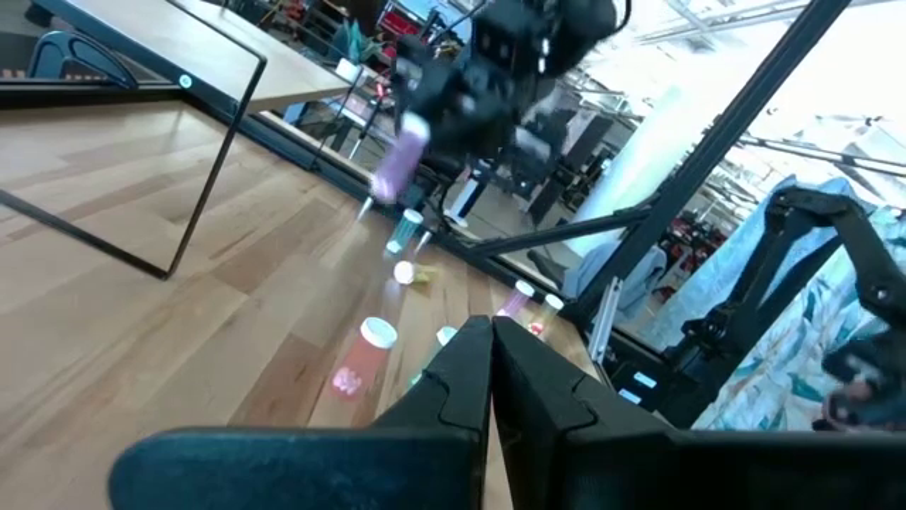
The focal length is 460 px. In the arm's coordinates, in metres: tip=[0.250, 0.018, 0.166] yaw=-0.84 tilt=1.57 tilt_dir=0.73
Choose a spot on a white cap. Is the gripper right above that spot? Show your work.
White cap: at (378, 332)
Where the gripper would land: below the image
Gap right in the image ≈ -0.002 m
Gap up in the image ≈ 0.196 m
Image right, in the arm's axes = (cos(yaw), sin(yaw)) = (cos(-0.84), sin(-0.84)) = (0.667, -0.745)
Image up, in the arm's axes = (-sin(yaw), cos(yaw)) = (0.745, 0.667)
Move = gap right × image right + gap up × image up = -0.002 × (0.667, -0.745) + 0.196 × (0.745, 0.667) = (0.145, 0.132) m
Goal = tip + move = (0.250, 0.018) + (0.145, 0.132) = (0.395, 0.150) m
Length of the move = √(0.145² + 0.132²) = 0.196 m
Lined up (within 0.02 m)? 0.196 ≥ 0.02, so no
